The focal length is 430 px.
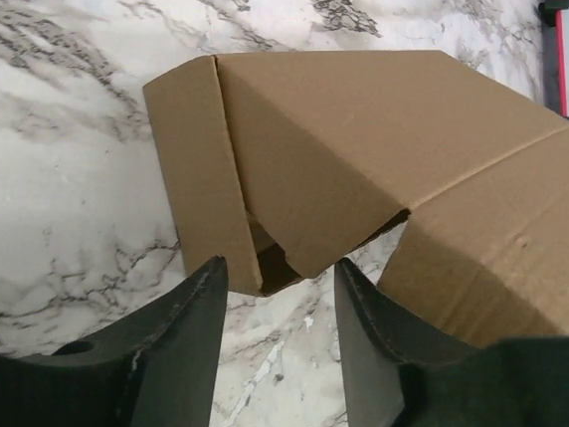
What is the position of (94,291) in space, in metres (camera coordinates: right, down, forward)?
(-0.077, 0.031, 0.177)

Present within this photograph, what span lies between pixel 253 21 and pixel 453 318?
0.19 meters

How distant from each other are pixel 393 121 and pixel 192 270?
0.11m

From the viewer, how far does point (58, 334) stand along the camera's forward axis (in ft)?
0.55

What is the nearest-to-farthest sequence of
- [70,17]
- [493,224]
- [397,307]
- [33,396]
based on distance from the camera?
[33,396]
[397,307]
[493,224]
[70,17]

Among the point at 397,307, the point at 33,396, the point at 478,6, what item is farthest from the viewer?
the point at 478,6

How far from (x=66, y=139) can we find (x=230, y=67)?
7.1cm

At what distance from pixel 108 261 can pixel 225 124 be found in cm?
7.6

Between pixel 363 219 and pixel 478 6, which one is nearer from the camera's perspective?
pixel 363 219

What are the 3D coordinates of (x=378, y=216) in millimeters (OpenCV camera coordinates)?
(28, 1, 126)

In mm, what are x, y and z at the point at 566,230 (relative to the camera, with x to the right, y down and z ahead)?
(88, 5, 130)

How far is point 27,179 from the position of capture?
0.531 ft

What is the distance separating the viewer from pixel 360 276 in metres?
0.12

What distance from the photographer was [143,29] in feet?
0.63

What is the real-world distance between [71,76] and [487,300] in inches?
6.64

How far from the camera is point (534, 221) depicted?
12.9cm

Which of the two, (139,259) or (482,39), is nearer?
(139,259)

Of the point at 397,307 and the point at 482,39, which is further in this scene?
the point at 482,39

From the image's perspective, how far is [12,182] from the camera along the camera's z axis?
0.16 m

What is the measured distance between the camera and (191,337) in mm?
93

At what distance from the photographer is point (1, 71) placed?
0.16m

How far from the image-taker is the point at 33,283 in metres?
0.16

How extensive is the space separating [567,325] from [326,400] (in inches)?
7.85
